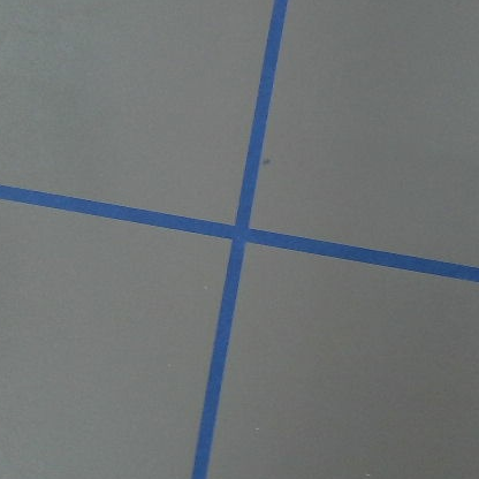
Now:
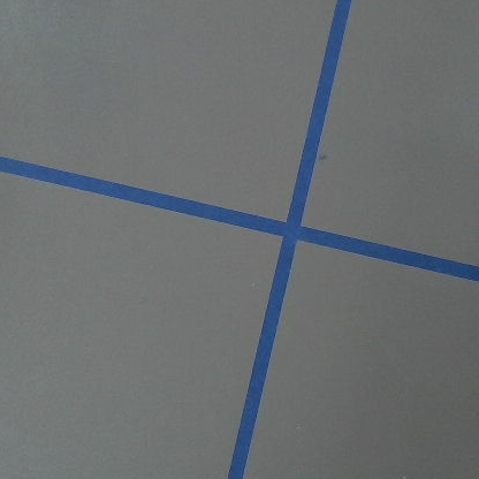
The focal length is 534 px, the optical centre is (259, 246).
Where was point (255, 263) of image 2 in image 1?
[206, 266]
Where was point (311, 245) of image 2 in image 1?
[260, 246]
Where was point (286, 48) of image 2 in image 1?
[227, 62]
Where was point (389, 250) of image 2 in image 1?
[336, 247]
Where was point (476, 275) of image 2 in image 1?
[422, 267]
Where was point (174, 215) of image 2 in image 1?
[126, 225]
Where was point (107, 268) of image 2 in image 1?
[63, 280]
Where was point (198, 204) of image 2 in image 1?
[149, 213]
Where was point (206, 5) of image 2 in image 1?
[150, 27]
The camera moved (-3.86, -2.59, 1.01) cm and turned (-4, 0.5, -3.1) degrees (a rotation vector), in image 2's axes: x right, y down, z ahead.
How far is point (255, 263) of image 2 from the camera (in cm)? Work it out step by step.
Match in image 1: (206, 266)
Lens distortion: small
Without the rotation = (206, 266) rotated by (4, -0.5, 3.1) degrees = (201, 226)
Parallax in x = 201 - 255 = -54 px
Pixels from centre = 201 - 259 = -58 px
Depth = (focal length * move right - pixels from centre * move ahead) / parallax = (534 * (-3.86) - (-58) * 1.01) / (-54) = (-2061.24 - (-58.58)) / (-54) = -2002.66 / (-54) = 37.1 cm
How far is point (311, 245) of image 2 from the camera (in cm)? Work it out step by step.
Match in image 1: (260, 246)
Lens distortion: small
Without the rotation = (260, 246) rotated by (4, -0.5, 3.1) degrees = (256, 209)
Parallax in x = 256 - 311 = -55 px
Pixels from centre = 256 - 259 = -3 px
Depth = (focal length * move right - pixels from centre * move ahead) / parallax = (534 * (-3.86) - (-3) * 1.01) / (-55) = (-2061.24 - (-3.03)) / (-55) = -2058.21 / (-55) = 37.4 cm
